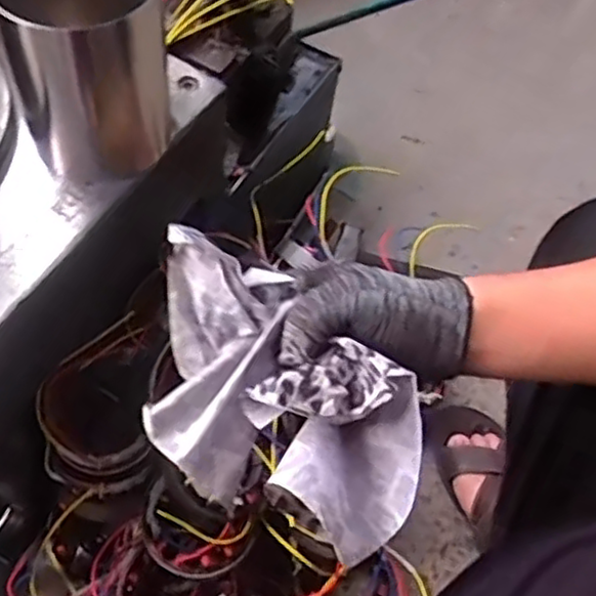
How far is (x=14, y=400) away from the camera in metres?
0.775

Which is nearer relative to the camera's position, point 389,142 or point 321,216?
point 321,216

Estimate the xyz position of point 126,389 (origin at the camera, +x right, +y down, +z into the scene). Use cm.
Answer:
(-19.2, 10.2, 79.1)

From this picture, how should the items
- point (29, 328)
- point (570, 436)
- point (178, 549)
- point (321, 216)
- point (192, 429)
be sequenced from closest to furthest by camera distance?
1. point (192, 429)
2. point (570, 436)
3. point (178, 549)
4. point (29, 328)
5. point (321, 216)

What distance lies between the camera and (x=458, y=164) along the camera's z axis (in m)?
1.248

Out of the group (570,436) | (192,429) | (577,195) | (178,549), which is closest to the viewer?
(192,429)

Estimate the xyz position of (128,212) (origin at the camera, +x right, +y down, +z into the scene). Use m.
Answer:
(-0.186, -0.094, 0.761)

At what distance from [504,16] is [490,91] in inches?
7.09

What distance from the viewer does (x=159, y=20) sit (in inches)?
19.73

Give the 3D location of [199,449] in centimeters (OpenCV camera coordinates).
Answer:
(-5.4, 8.1, 38.8)

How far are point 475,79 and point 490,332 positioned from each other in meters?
1.011

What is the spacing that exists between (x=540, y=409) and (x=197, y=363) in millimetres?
284

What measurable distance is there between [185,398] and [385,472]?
120 millimetres

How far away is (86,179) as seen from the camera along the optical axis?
1.881ft

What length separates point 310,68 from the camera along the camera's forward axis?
94.1 cm

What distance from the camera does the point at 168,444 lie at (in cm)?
38.9

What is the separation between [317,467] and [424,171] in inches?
35.90

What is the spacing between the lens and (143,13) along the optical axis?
0.482 metres

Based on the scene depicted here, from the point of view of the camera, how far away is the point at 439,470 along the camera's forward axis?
3.071 feet

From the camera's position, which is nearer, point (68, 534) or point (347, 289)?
point (347, 289)

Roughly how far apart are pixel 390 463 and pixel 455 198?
87.5 centimetres

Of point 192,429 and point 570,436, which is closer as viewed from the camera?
point 192,429

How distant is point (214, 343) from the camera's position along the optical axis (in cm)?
43.8
